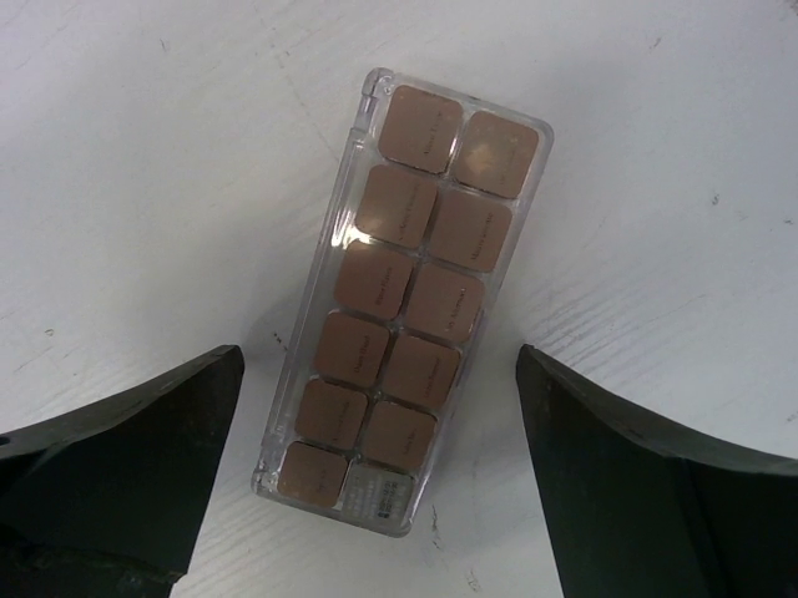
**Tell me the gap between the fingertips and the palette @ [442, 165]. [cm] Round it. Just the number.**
6

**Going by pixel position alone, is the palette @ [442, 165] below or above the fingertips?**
above

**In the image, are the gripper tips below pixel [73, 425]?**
no

